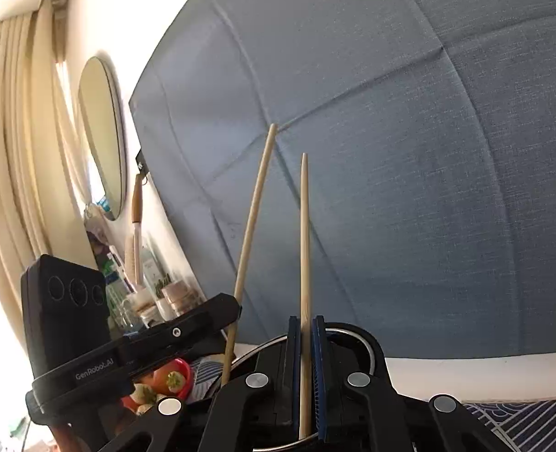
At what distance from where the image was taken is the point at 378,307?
29.7 cm

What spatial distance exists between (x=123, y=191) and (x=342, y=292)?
685 millimetres

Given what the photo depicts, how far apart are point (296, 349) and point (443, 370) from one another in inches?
10.48

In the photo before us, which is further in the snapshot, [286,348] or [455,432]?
[286,348]

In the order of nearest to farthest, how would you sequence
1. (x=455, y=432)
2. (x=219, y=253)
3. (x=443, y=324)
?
(x=455, y=432), (x=443, y=324), (x=219, y=253)

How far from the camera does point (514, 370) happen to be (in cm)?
18.5

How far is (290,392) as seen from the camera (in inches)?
2.73

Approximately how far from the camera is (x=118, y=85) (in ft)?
1.929

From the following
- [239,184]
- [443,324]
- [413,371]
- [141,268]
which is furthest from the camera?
[141,268]

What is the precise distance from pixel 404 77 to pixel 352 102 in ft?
0.180

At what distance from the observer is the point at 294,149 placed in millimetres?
299

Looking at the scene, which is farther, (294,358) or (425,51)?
(425,51)

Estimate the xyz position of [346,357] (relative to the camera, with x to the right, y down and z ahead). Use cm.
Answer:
(2.3, 4.4, 8.6)

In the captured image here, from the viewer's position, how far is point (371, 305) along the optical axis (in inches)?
11.93

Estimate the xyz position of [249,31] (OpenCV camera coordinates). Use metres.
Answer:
(-0.040, -0.240, 0.284)

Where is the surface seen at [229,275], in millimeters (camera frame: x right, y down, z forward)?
(-86, 86, 490)

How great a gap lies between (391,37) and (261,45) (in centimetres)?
15.5

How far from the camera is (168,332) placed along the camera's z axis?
136 millimetres

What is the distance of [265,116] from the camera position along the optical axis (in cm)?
31.2

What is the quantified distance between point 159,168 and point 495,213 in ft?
1.852

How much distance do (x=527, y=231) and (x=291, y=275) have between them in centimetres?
29.0

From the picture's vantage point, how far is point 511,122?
149 millimetres
